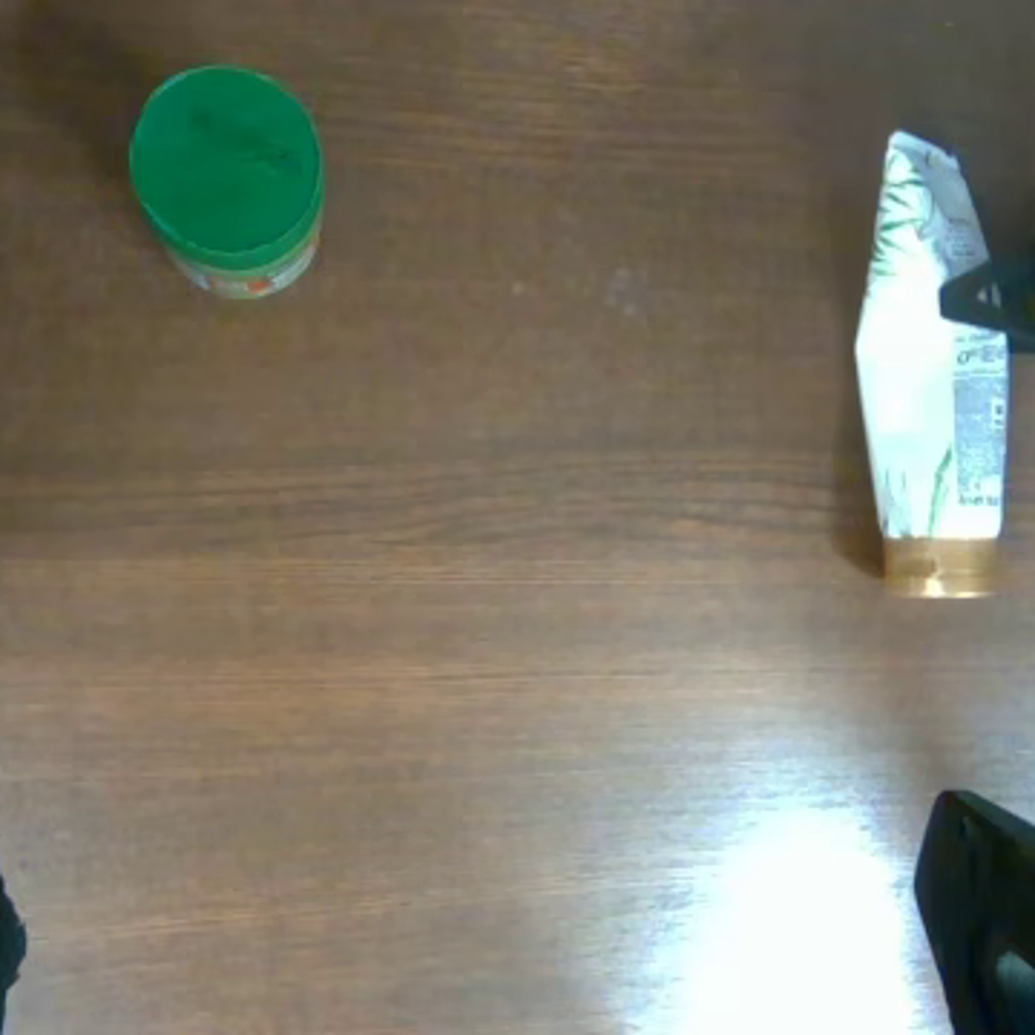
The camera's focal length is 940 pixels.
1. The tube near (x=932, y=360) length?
20.6 cm or so.
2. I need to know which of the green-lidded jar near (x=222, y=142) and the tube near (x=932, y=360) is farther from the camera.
The tube is further.
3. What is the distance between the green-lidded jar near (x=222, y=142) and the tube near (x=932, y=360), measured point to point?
Estimated: 32.0 cm.
